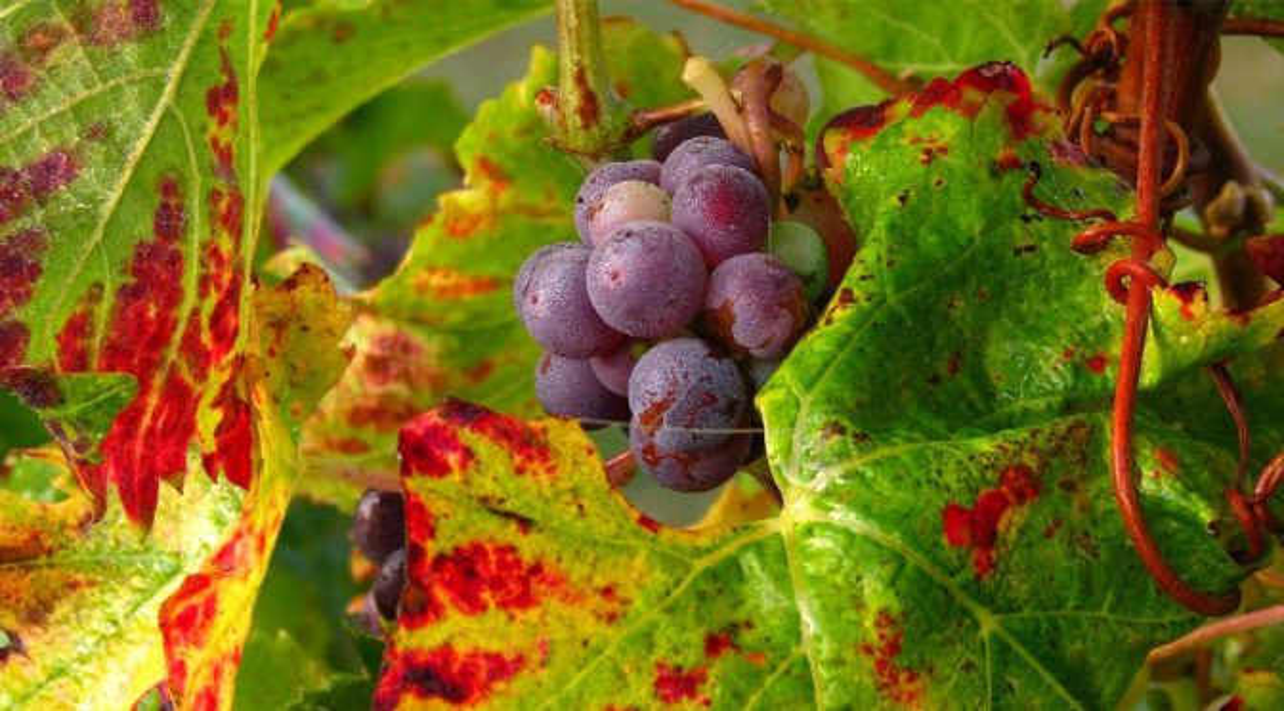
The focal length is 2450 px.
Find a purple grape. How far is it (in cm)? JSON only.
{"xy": [688, 463], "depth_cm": 28.0}
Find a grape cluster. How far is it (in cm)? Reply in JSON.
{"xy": [671, 302], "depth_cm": 27.7}
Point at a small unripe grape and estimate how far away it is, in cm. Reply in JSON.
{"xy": [627, 207], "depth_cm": 28.4}
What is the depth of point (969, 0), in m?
0.362
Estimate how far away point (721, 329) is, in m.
0.280
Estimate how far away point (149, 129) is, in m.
0.293
